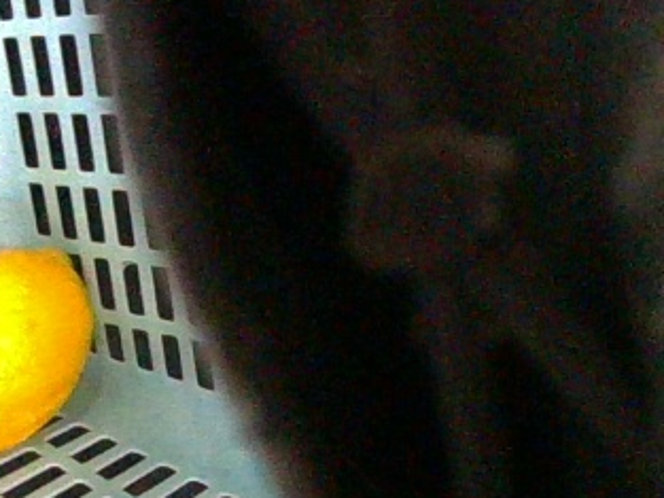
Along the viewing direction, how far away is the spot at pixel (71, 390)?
about 30.2 cm
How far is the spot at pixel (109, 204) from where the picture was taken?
about 30.4 cm
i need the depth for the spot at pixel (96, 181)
about 30.5 cm
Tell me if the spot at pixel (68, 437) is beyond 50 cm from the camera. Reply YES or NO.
NO
